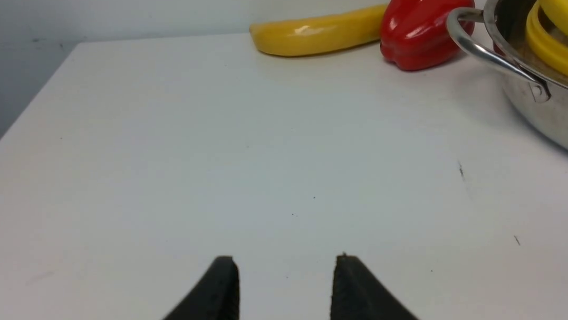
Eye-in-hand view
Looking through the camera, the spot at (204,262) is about 289 millimetres away.
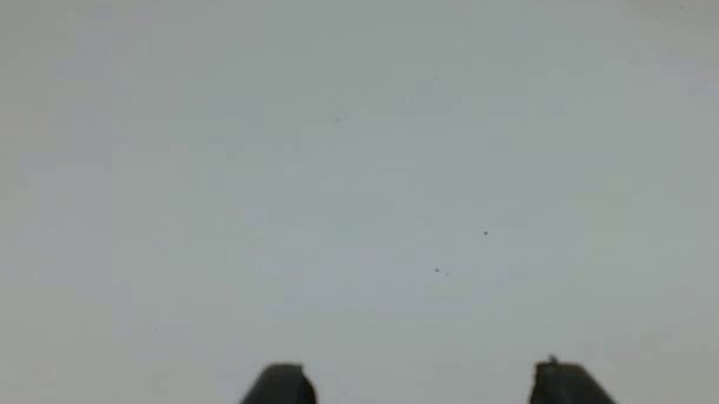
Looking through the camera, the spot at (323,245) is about 330 millimetres away.
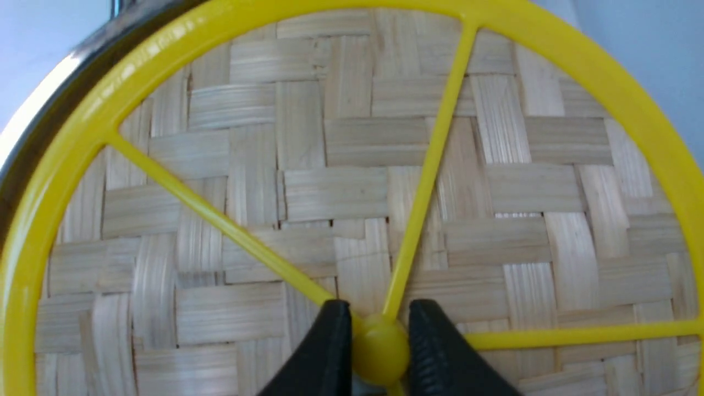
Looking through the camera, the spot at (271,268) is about 114 millimetres away.
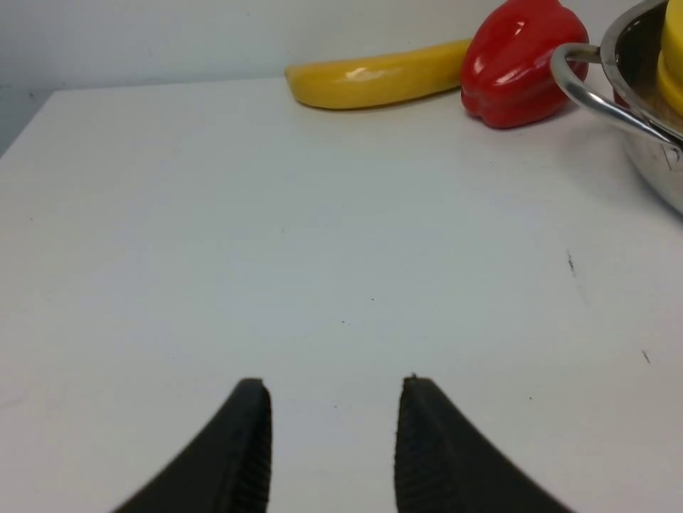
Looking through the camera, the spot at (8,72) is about 525 millimetres away.
